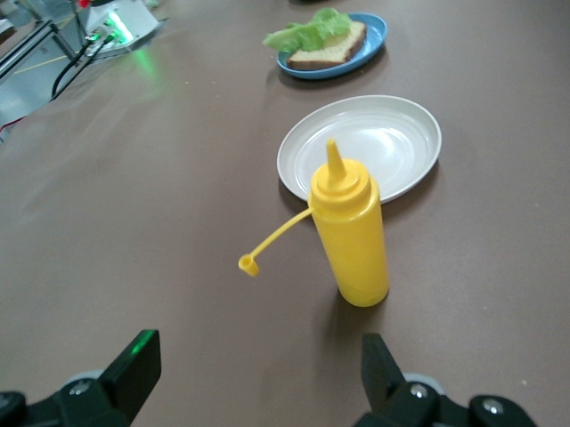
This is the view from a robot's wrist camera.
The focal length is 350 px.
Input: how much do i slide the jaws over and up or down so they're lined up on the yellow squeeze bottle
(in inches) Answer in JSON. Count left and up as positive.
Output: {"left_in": -1.8, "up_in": 2.3}
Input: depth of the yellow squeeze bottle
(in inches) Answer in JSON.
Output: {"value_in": 8.3}
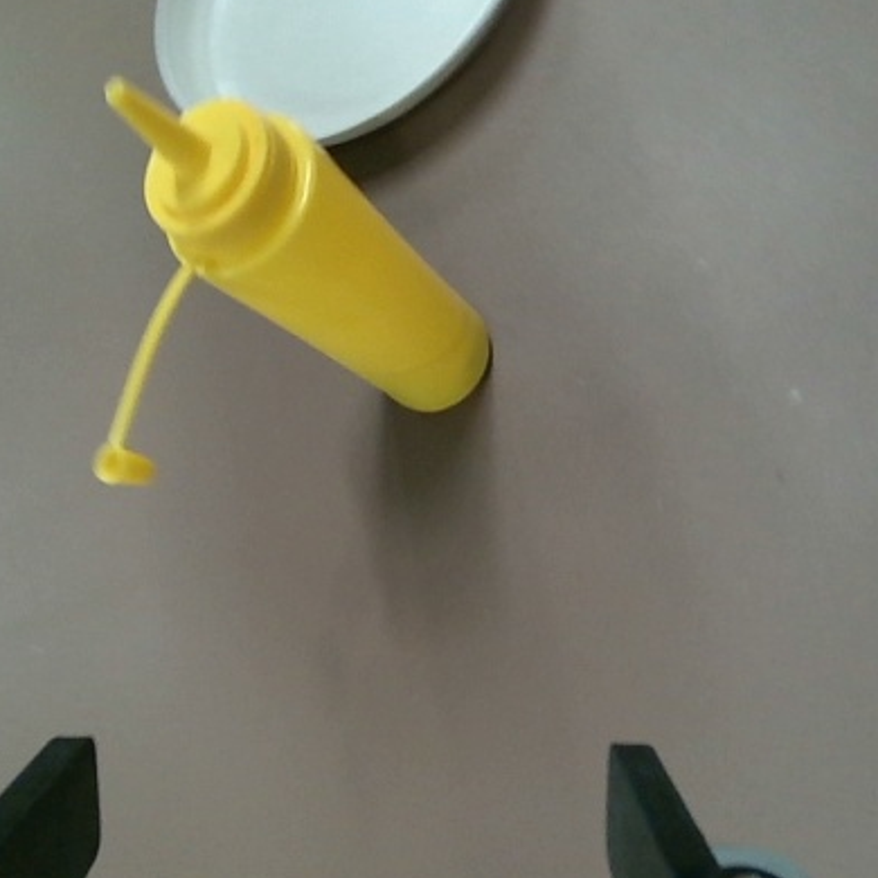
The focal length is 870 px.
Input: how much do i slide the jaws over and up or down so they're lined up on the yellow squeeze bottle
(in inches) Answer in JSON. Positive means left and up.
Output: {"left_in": 1.0, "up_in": 4.3}
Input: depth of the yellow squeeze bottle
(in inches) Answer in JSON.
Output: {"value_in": 8.3}
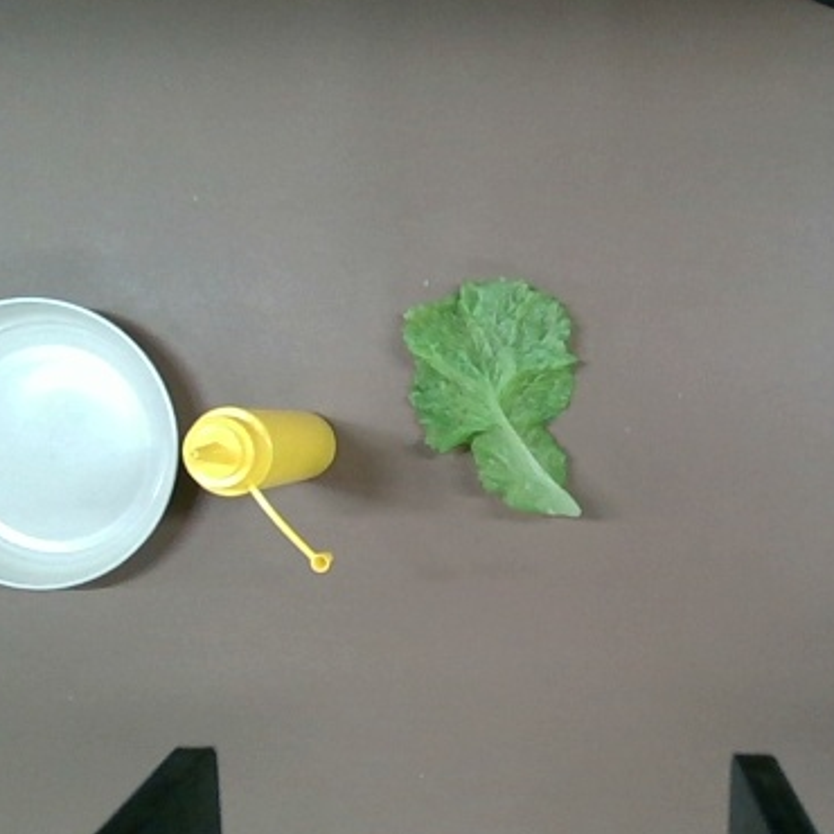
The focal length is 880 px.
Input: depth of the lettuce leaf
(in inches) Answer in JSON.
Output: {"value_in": 22.7}
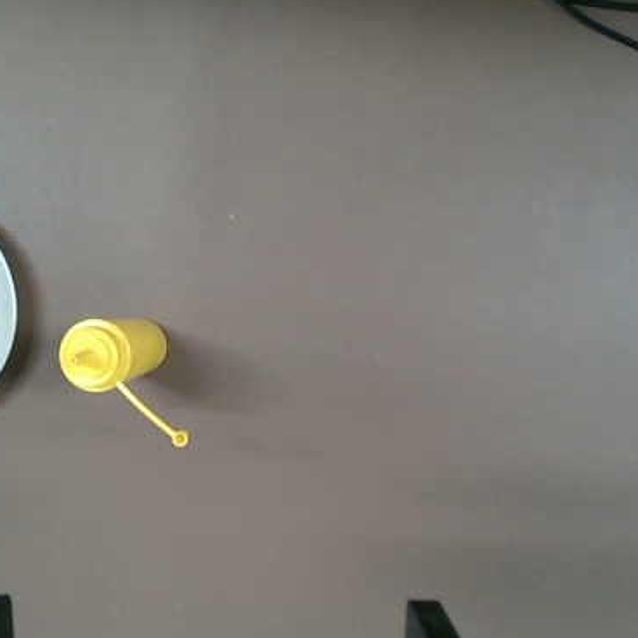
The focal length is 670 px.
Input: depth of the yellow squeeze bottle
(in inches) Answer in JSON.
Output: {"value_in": 16.5}
